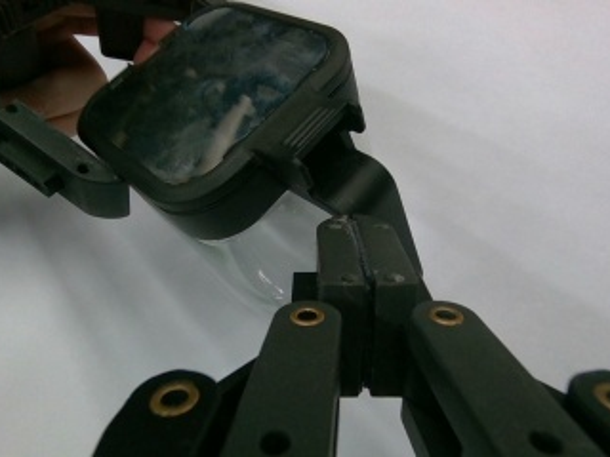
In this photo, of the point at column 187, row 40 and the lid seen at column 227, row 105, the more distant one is the point at column 187, row 40.
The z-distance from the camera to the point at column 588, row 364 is 0.132 m.
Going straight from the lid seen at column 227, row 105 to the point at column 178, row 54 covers 0.036 m.
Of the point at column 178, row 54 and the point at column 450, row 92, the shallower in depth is the point at column 178, row 54.
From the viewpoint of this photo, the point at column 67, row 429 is 0.176 m away.
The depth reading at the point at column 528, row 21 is 0.228 m.
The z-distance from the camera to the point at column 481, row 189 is 0.179 m.
